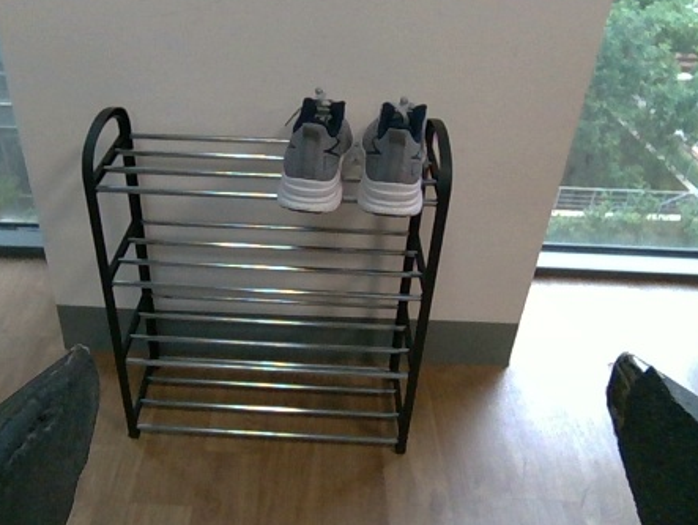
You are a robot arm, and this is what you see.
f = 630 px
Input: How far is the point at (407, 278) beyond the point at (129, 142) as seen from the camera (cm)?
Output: 15 centimetres
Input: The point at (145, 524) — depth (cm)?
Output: 92 centimetres
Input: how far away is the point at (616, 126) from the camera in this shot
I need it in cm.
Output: 144 centimetres
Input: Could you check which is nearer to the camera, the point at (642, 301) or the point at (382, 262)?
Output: The point at (382, 262)
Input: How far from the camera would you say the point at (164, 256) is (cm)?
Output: 104 centimetres
